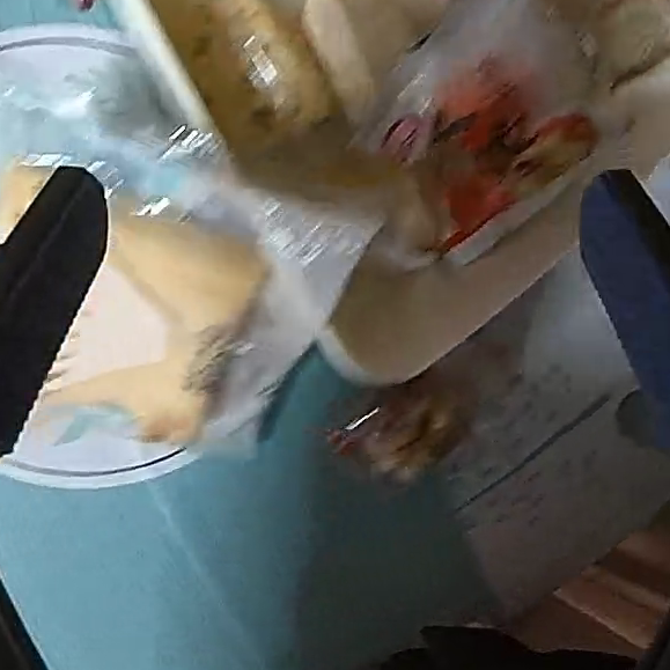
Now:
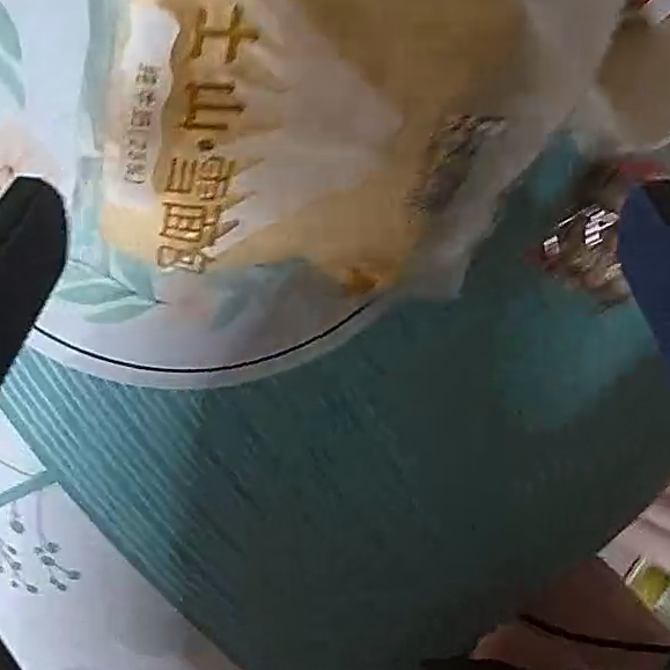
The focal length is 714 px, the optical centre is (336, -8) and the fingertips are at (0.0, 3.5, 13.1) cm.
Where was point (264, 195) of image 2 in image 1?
[84, 358]
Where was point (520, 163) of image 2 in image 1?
[273, 375]
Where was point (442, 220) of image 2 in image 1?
[216, 404]
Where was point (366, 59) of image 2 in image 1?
[146, 282]
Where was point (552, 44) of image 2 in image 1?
[292, 296]
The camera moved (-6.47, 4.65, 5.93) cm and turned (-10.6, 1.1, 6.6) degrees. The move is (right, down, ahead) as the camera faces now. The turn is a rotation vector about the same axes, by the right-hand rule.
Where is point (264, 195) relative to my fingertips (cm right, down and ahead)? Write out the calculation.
In image 1: (84, 358)
Lens distortion: too large to triangulate
Depth ≈ 18.8 cm
Right of the camera ≈ -1.9 cm
Down from the camera ≈ 5.5 cm
From the fingertips = (right, down, depth) - fingertips = (-1.9, 5.5, 18.8) - (0.0, 3.5, 13.1) = (-1.9, 2.0, 5.7) cm
Is that point where the fingertips would close? no
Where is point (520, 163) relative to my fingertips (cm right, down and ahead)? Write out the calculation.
In image 1: (273, 375)
Lens distortion: noticeable, but triangulation still works here
Without the rotation = (273, 375) rotated by (10.6, -1.1, -6.6) degrees = (298, 224)
Disparity in x = 298 - 520 = -222 px
Pixels from centre = 298 - 336 = -38 px
Depth = (focal length · move right - pixels from centre · move ahead) / disparity = (714 · (-6.47) - (-38) · 5.93) / (-222) = (-4619.58 - (-225.34)) / (-222) = -4394.24 / (-222) = 19.8 cm
Right of the camera ≈ 5.3 cm
Down from the camera ≈ 5.0 cm
From the fingertips = (right, down, depth) - fingertips = (5.3, 5.0, 19.8) - (0.0, 3.5, 13.1) = (5.3, 1.5, 6.7) cm
Is that point where the fingertips would close? no
